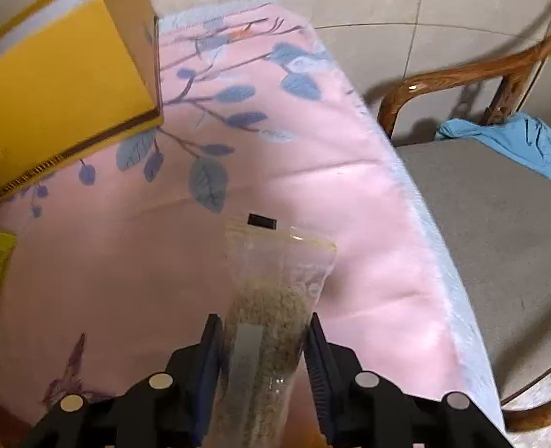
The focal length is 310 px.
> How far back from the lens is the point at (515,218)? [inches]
16.8 inches
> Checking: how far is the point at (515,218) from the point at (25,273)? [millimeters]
668 millimeters
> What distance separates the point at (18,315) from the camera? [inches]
6.3 inches
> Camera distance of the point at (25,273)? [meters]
0.176 meters
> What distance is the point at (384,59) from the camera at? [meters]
0.503 meters
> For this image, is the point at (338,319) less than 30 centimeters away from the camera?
yes
